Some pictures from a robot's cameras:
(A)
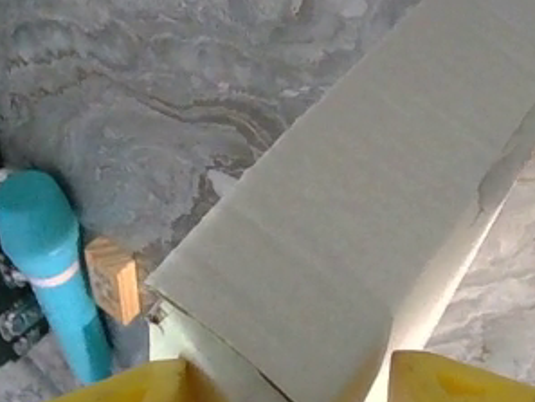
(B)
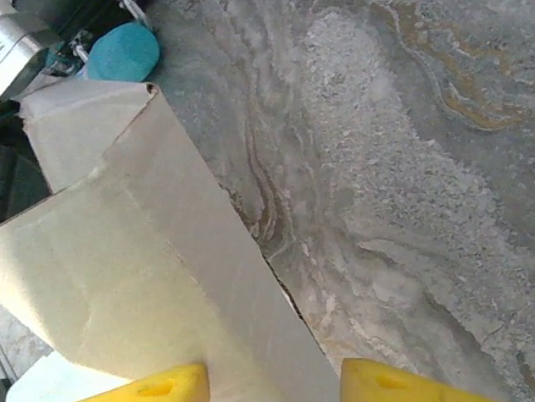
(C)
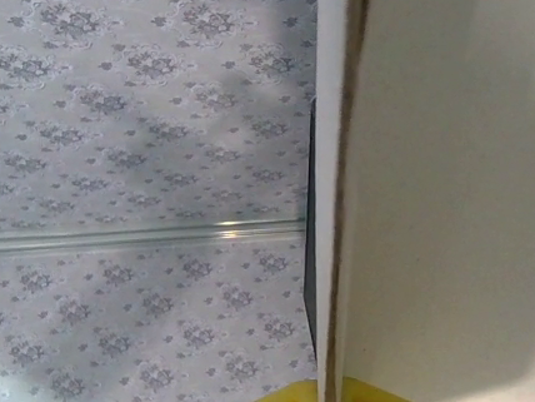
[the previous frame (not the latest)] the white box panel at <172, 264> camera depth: 82 mm
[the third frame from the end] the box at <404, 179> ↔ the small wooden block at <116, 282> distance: 351 mm
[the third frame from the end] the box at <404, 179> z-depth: 103 mm
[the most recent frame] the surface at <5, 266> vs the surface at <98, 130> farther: the surface at <5, 266>
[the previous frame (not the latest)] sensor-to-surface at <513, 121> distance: 179 mm
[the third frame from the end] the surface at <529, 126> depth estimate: 118 mm
